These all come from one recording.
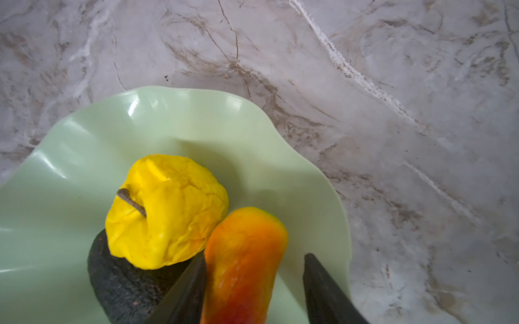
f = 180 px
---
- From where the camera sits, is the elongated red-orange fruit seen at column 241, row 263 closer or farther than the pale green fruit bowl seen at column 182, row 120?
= closer
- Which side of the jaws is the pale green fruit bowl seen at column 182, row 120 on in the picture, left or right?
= left
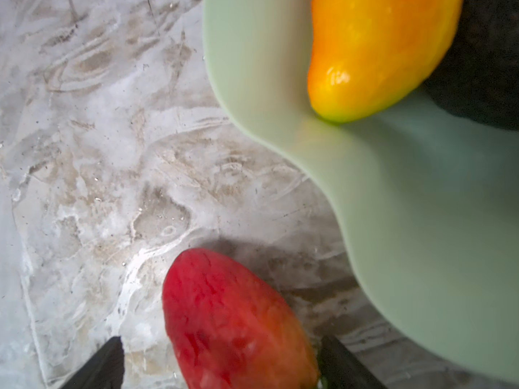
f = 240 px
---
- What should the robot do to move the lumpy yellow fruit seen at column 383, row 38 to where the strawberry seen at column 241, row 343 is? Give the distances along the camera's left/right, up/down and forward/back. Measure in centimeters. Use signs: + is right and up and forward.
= (-3.4, -8.0, 1.9)
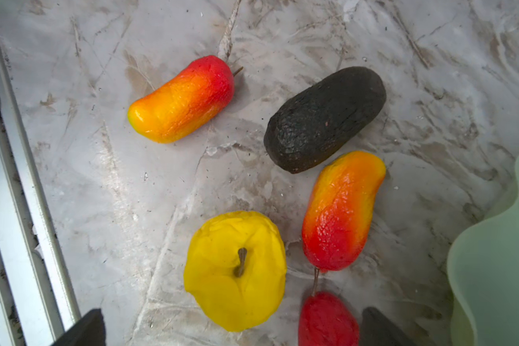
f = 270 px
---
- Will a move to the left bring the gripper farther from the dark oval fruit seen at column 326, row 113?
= Yes
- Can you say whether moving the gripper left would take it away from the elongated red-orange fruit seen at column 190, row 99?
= No
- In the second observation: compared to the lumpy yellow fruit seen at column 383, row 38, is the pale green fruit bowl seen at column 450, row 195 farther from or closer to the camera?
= farther
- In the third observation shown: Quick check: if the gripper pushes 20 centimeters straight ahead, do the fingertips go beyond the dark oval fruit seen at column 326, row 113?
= Yes
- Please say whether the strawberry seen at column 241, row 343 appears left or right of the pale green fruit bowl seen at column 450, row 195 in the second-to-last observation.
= left
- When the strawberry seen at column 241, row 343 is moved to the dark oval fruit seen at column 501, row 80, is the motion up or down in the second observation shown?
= up
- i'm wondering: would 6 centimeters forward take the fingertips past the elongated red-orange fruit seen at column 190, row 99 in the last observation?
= No
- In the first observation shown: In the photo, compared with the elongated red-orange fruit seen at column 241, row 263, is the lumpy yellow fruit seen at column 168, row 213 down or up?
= up
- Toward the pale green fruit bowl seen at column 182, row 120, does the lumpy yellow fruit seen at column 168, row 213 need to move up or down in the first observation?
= up
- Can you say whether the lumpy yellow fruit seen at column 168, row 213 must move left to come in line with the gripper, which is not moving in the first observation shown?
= No
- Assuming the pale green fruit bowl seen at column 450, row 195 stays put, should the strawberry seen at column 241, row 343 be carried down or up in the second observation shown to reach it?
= up
